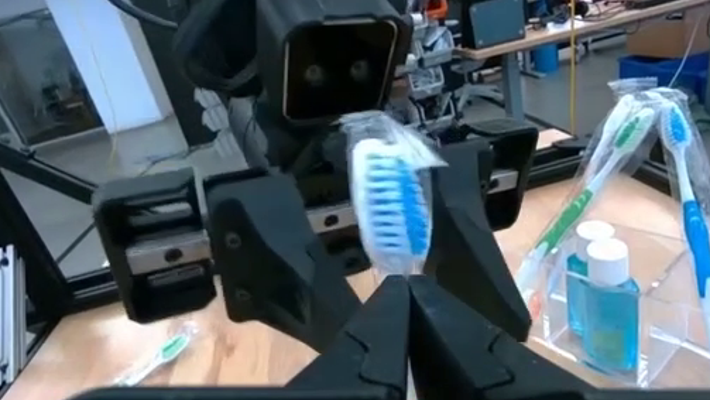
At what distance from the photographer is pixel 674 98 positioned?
0.945ft

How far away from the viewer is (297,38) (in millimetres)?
158

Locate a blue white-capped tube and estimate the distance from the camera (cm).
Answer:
(600, 297), 28.1 cm

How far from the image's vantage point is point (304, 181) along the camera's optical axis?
184 mm

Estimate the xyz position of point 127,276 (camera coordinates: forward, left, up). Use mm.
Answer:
(160, 80, -27)

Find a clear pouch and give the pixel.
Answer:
(689, 184)

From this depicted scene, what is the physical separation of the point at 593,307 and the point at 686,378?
7.5 cm

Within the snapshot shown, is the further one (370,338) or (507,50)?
(507,50)

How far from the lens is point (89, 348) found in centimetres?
48.3

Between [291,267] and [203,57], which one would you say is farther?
[203,57]

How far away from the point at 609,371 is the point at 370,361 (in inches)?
12.03

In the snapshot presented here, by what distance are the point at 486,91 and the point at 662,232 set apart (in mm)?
3341

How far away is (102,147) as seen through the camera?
14.829 feet

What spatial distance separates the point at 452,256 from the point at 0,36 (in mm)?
5433

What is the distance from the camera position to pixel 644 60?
9.913 feet

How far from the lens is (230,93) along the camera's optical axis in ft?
0.781

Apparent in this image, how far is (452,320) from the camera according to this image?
0.258 feet

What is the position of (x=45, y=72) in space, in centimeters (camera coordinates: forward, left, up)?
(439.7, 295.8, 121.4)
